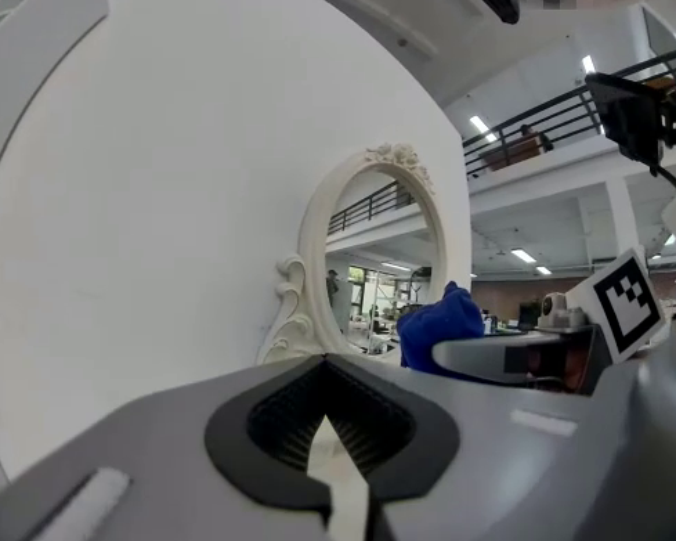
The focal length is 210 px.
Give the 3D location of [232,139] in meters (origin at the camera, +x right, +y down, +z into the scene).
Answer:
(-0.247, -0.311, 0.404)

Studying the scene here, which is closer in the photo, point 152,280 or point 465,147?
point 152,280

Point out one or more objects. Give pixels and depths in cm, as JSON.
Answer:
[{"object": "cloth", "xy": [440, 324], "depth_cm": 16.2}]

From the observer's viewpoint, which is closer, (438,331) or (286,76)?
(438,331)

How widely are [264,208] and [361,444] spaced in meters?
0.465

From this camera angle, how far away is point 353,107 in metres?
0.581

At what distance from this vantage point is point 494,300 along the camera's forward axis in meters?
4.625

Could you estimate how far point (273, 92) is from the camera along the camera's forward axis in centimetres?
44.7

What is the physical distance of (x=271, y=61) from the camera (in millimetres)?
439

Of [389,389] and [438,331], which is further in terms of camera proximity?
[438,331]

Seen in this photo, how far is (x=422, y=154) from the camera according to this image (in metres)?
0.739

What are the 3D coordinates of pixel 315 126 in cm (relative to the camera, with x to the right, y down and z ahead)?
(-5.8, -40.7, 51.1)

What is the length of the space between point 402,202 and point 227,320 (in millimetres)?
627

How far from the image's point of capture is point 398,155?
59.1cm

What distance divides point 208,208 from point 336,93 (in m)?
0.553

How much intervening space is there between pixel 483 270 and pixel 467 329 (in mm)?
5796

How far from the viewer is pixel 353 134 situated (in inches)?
22.61

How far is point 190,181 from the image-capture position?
36.5 centimetres
